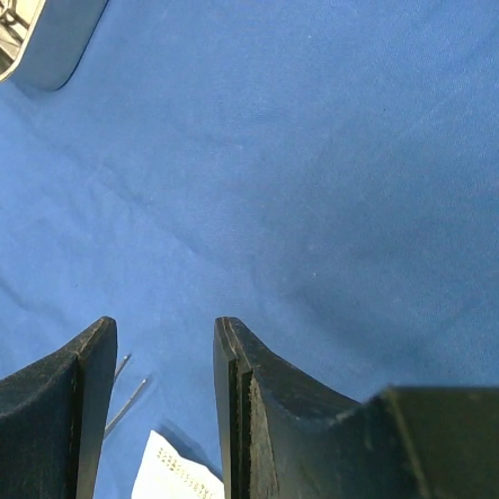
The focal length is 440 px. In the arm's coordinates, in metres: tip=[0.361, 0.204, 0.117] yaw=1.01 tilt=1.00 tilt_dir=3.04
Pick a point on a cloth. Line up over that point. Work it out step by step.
Cloth: pixel (318, 171)
Going straight down, the gripper lands at: (269, 304)
Offset right in the image ~ 0.025 m
Offset up in the image ~ 0.064 m
Image right, in the arm's axes = (cos(yaw), sin(yaw)) = (cos(1.01), sin(1.01)) = (0.532, 0.847)
Image up, in the arm's axes = (-sin(yaw), cos(yaw)) = (-0.847, 0.532)
Move = offset right * image right + offset up * image up = 0.025 * (0.532, 0.847) + 0.064 * (-0.847, 0.532) = (-0.041, 0.055) m
Target = tip + move = (0.361, 0.204) + (-0.041, 0.055) = (0.320, 0.259) m
Length of the move = sqrt((-0.041)**2 + 0.055**2) = 0.069 m
Lined up already (within 0.02 m)? 0.069 >= 0.02, so no
